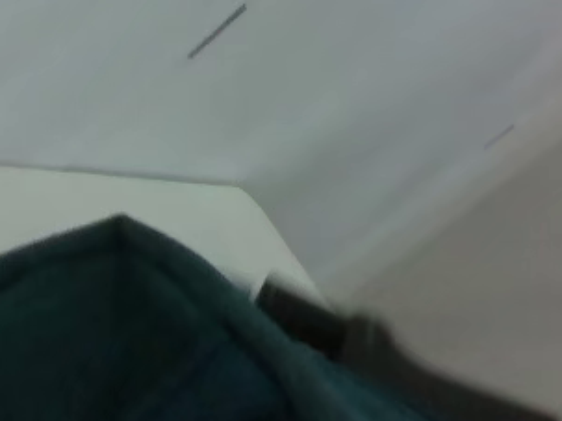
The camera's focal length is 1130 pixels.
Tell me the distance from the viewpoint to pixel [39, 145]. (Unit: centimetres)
61.6cm
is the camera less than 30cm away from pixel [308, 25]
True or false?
False
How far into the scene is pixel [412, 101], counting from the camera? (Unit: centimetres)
96.0cm
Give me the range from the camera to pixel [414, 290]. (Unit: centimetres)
158.5cm
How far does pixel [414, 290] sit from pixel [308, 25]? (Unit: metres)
0.943m
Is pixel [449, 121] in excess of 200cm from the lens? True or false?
False
